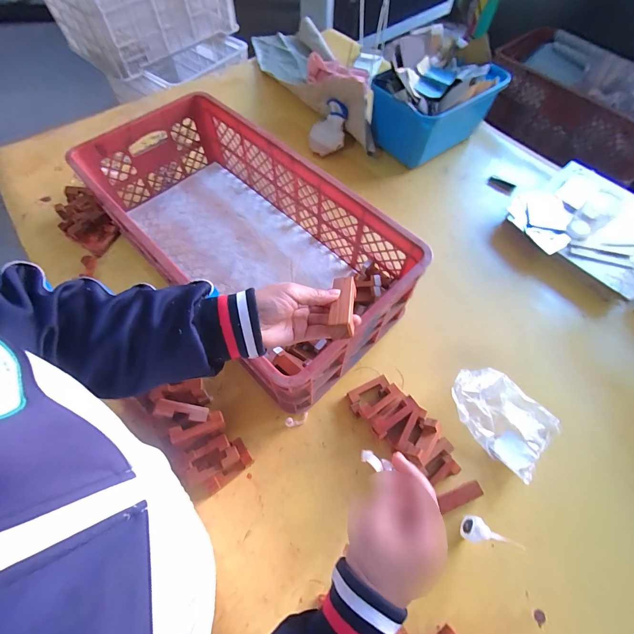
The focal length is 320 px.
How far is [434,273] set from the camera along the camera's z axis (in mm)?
706

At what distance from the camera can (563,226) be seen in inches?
27.40

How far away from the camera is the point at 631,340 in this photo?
64.1 cm

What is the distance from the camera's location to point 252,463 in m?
0.519

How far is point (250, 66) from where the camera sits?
3.363 feet

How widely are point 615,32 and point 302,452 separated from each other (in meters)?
1.784

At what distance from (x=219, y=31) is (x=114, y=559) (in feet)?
5.599

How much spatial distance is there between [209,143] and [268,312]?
2.179 feet

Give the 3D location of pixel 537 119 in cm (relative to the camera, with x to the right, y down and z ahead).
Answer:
(77.0, -68.9, 111.2)

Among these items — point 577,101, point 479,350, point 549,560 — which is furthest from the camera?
point 577,101

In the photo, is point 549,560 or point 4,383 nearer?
point 4,383

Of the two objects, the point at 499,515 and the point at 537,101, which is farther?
the point at 537,101

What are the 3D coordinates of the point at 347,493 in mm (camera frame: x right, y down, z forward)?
(49, 279, 504)

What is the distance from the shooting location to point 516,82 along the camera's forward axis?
1.085 m

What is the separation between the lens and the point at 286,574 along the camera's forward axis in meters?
0.454

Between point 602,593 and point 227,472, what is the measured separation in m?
0.564

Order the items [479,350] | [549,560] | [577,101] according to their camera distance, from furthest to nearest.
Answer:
[577,101], [479,350], [549,560]

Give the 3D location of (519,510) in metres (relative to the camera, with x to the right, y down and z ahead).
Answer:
(0.317, 0.302, 0.497)

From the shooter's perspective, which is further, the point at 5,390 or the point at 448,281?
the point at 448,281

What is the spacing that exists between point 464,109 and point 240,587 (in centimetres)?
100.6

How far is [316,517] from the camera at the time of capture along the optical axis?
49.1 cm

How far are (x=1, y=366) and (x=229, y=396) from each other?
16.63 inches

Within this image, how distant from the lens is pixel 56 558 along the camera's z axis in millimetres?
167
